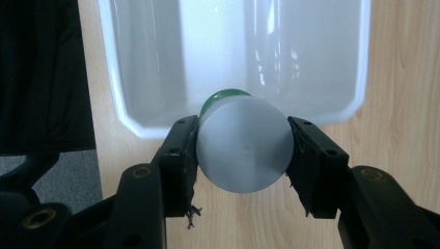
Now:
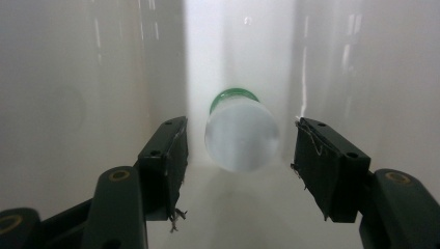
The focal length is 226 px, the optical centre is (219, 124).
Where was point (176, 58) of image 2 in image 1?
[175, 38]
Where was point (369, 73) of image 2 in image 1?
[289, 44]
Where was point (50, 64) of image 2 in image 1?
[91, 43]
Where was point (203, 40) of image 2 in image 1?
[191, 27]
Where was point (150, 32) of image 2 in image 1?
[158, 22]
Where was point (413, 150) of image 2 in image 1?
[322, 92]
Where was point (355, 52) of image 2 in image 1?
[279, 33]
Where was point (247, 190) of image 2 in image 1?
hidden
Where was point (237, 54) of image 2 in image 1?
[211, 35]
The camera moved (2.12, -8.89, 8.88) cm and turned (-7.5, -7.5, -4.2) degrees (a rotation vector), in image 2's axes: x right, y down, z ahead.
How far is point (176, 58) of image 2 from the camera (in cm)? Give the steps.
Same point in image 1: (175, 38)
Lens distortion: small
Corrected for the turn = (175, 38) rotated by (7.5, 7.5, 4.2) degrees = (211, 2)
Shift in y = 2 - 58 = -56 px
Pixels from centre = 2 - 124 = -122 px
Depth = (focal length × move down - pixels from centre × move ahead) / shift = (226 × (-8.89) - (-122) × 8.88) / (-56) = (-2009.14 - (-1083.36)) / (-56) = -925.78 / (-56) = 16.5 cm
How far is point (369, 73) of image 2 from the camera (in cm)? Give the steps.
Same point in image 1: (289, 44)
Lens distortion: small
Corrected for the turn = (289, 44) rotated by (7.5, 7.5, 4.2) degrees = (336, 11)
Shift in y = 11 - 73 = -62 px
Pixels from centre = 11 - 124 = -113 px
Depth = (focal length × move down - pixels from centre × move ahead) / shift = (226 × (-8.89) - (-113) × 8.88) / (-62) = (-2009.14 - (-1003.44)) / (-62) = -1005.7 / (-62) = 16.2 cm
